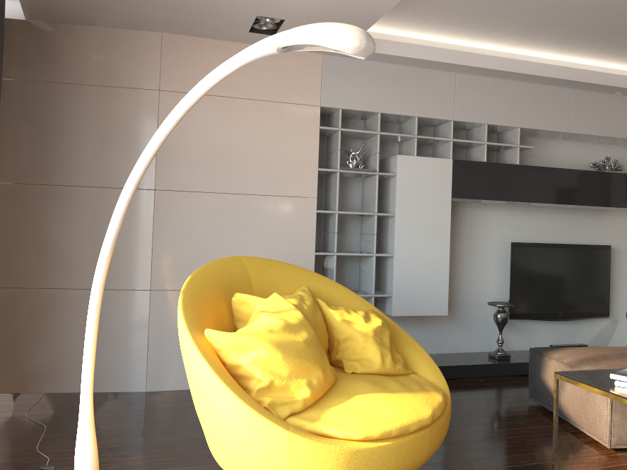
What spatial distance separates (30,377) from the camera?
4.39 meters

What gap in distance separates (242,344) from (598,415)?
6.89 feet

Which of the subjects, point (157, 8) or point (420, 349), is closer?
point (420, 349)

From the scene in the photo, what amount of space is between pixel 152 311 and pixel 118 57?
1.77 metres

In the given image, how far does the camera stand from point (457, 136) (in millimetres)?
5406

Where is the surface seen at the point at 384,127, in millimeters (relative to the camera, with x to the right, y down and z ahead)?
(609, -915, 5238)

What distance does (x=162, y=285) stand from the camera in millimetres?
4470

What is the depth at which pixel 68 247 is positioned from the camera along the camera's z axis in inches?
173

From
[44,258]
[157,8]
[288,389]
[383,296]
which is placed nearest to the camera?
[288,389]

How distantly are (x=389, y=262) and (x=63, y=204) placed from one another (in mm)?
2405

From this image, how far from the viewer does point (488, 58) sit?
4833 mm

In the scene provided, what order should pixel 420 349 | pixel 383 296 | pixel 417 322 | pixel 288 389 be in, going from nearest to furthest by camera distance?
pixel 288 389
pixel 420 349
pixel 383 296
pixel 417 322

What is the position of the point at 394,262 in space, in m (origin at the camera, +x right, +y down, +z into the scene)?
(0.64, 0.22, 4.89)

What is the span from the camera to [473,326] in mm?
5498

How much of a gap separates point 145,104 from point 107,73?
1.08 ft

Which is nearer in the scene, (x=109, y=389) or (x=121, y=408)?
(x=121, y=408)

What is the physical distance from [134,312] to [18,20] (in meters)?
2.11

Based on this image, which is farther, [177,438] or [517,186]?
[517,186]

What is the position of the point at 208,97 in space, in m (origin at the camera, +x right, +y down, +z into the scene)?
(-0.74, -0.99, 4.52)

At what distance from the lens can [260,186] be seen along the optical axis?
15.2 ft

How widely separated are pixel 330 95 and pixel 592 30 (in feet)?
6.54

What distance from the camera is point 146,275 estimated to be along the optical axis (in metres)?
4.45

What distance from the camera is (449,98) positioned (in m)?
4.99
